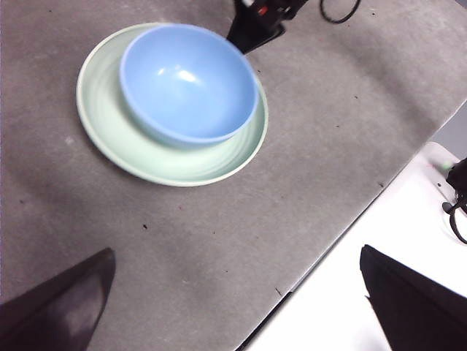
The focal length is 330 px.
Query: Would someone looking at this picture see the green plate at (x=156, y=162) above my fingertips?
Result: Yes.
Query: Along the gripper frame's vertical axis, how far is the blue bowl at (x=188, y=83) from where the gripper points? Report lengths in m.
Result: Shift 0.033 metres up.
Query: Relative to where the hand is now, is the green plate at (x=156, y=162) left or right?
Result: Left, no doubt.
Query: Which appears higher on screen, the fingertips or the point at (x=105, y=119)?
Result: The point at (x=105, y=119) is higher in the photo.
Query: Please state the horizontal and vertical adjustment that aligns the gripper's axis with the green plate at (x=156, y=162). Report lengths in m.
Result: Shift 0.094 metres left and 0.046 metres down.
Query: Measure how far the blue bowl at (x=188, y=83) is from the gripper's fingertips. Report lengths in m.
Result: It measures 0.336 metres.
